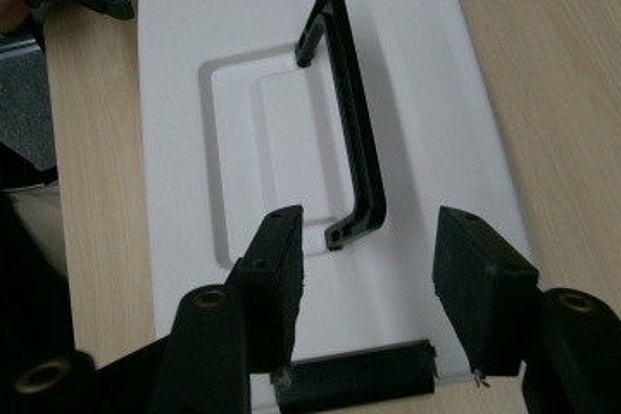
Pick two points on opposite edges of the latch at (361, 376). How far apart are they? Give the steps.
True size ≈ 6.8 cm
Edges: (277, 391), (433, 365)
Apparent size = √((433 - 277)² + (391 - 365)²) = 158 px
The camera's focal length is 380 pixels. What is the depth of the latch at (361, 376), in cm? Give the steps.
Distance = focal length × true size / apparent size = 380 × 6.8 / 158 = 16.4 cm
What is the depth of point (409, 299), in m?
0.165
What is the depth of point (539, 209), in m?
0.313
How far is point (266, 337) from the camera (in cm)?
7.5
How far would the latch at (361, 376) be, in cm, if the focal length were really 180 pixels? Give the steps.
Distance = focal length × true size / apparent size = 180 × 6.8 / 158 = 7.7 cm
